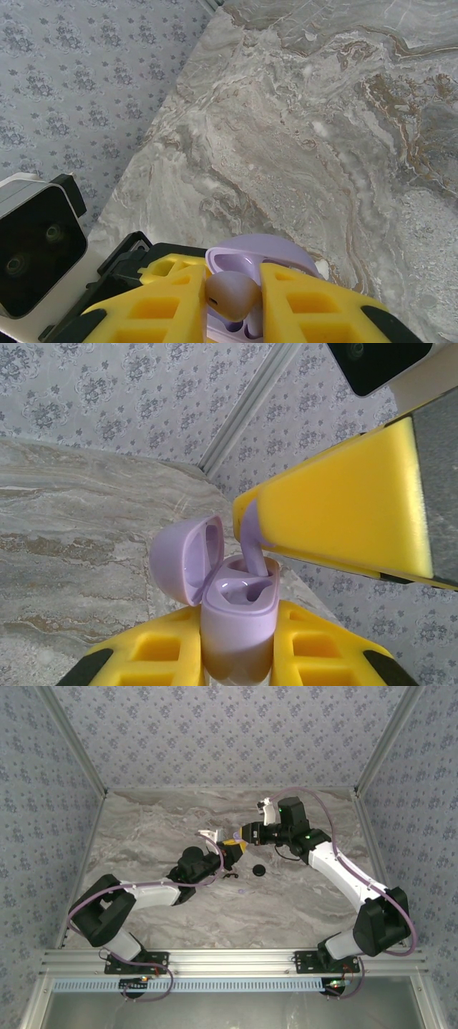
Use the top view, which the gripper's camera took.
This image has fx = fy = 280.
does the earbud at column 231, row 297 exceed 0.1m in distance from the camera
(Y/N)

N

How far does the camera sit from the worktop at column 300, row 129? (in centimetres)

Depth: 39.6cm.

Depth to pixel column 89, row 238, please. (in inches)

I'd estimate 26.4in.

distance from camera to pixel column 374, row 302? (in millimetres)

That's 65mm.

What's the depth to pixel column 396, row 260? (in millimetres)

It's 265mm away.

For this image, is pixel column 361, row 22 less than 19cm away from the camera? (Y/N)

N

